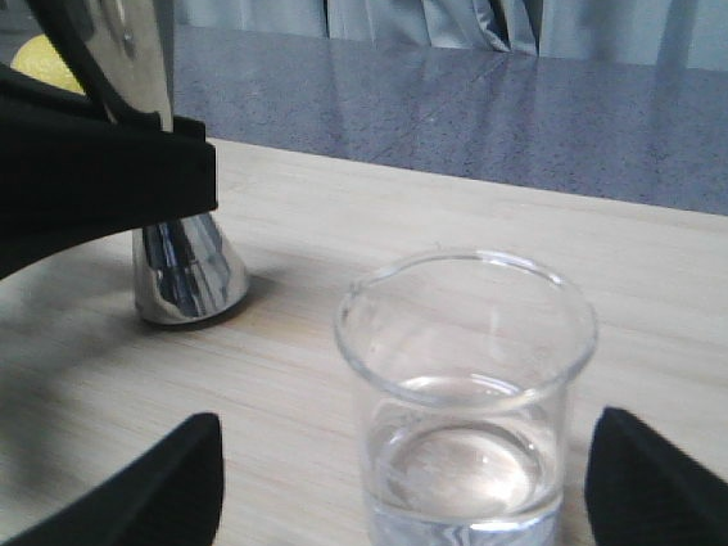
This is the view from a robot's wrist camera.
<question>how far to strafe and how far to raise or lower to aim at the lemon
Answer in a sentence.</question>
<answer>The offset is 17.8 cm to the left and 6.5 cm up.</answer>
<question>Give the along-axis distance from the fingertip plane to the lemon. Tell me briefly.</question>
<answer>Around 22.3 cm forward.</answer>
